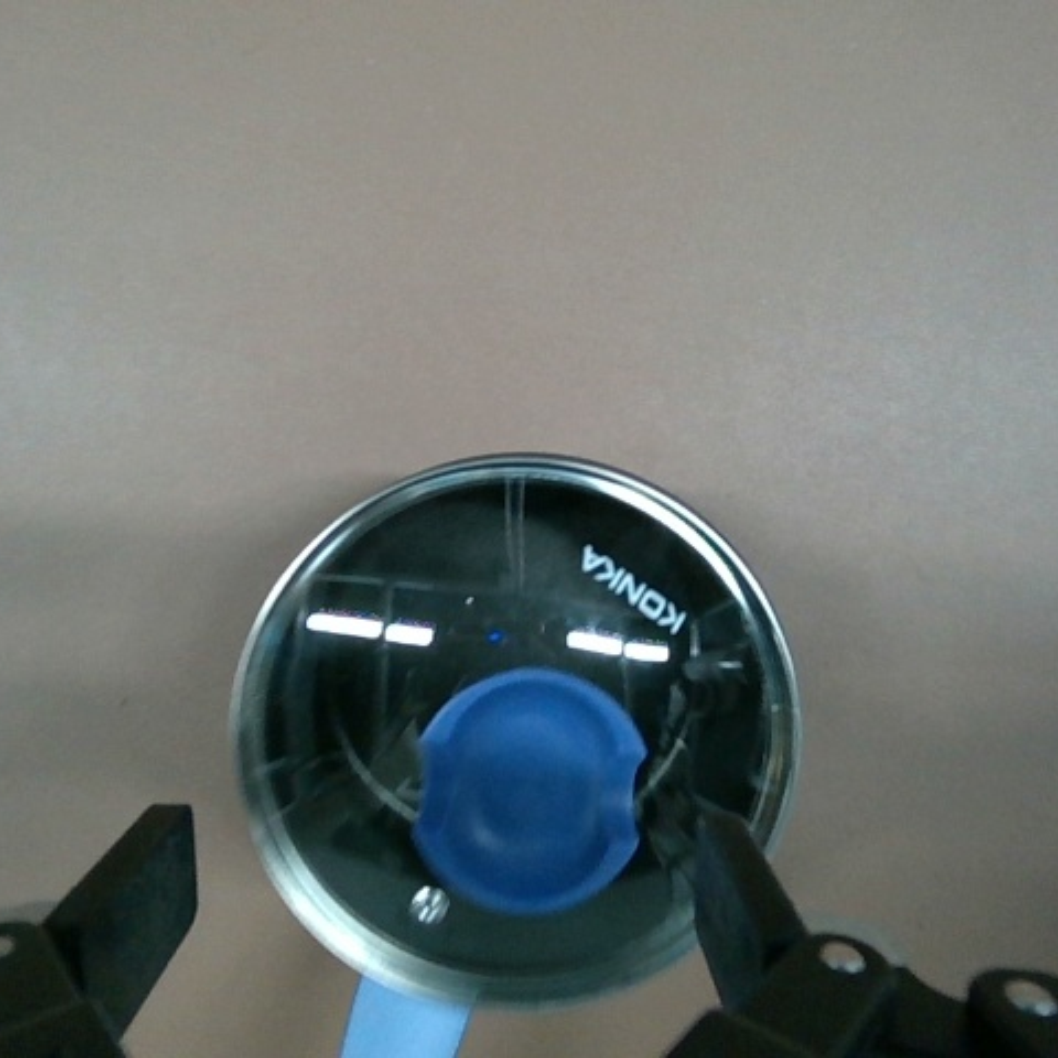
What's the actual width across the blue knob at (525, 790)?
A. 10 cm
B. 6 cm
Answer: B. 6 cm
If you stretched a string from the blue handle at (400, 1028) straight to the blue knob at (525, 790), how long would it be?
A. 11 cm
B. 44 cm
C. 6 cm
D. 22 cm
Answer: A. 11 cm
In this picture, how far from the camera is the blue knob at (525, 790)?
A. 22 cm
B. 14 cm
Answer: A. 22 cm
